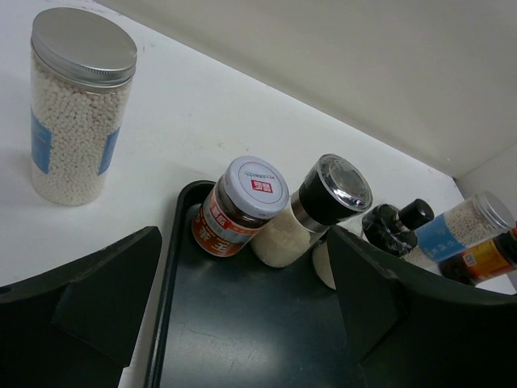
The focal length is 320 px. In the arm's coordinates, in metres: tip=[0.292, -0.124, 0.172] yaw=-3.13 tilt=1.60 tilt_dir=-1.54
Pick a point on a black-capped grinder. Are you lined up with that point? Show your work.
Black-capped grinder: at (323, 198)
Spot straight below the gripper: (153, 325)
Error right in the image ≈ 0.096 m
Error up in the image ≈ 0.092 m
Image right, in the arm's axes = (cos(yaw), sin(yaw)) = (cos(-3.13), sin(-3.13)) = (-1.000, -0.012)
Image up, in the arm's axes = (-sin(yaw), cos(yaw)) = (0.012, -1.000)
Move = error right × image right + error up × image up = 0.096 × (-1.000, -0.012) + 0.092 × (0.012, -1.000) = (-0.095, -0.093) m
Target = tip + move = (0.292, -0.124) + (-0.095, -0.093) = (0.197, -0.217) m
Length of the move = √((-0.095)² + (-0.093)²) = 0.133 m
Lined up (within 0.02 m)? 0.133 ≥ 0.02, so no
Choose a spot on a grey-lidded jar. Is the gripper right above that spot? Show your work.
Grey-lidded jar: at (238, 206)
Spot straight below the gripper: (153, 325)
Error right in the image ≈ 0.034 m
Error up in the image ≈ 0.084 m
Image right, in the arm's axes = (cos(yaw), sin(yaw)) = (cos(-3.13), sin(-3.13)) = (-1.000, -0.012)
Image up, in the arm's axes = (-sin(yaw), cos(yaw)) = (0.012, -1.000)
Move = error right × image right + error up × image up = 0.034 × (-1.000, -0.012) + 0.084 × (0.012, -1.000) = (-0.033, -0.084) m
Target = tip + move = (0.292, -0.124) + (-0.033, -0.084) = (0.259, -0.208) m
Length of the move = √((-0.033)² + (-0.084)²) = 0.090 m
Lined up (within 0.02 m)? 0.090 ≥ 0.02, so no
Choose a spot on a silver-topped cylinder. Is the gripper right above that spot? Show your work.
Silver-topped cylinder: at (73, 113)
Spot straight below the gripper: (153, 325)
Error right in the image ≈ -0.100 m
Error up in the image ≈ 0.088 m
Image right, in the arm's axes = (cos(yaw), sin(yaw)) = (cos(-3.13), sin(-3.13)) = (-1.000, -0.012)
Image up, in the arm's axes = (-sin(yaw), cos(yaw)) = (0.012, -1.000)
Move = error right × image right + error up × image up = -0.100 × (-1.000, -0.012) + 0.088 × (0.012, -1.000) = (0.101, -0.087) m
Target = tip + move = (0.292, -0.124) + (0.101, -0.087) = (0.393, -0.211) m
Length of the move = √(0.101² + (-0.087)²) = 0.133 m
Lined up (within 0.02 m)? 0.133 ≥ 0.02, so no
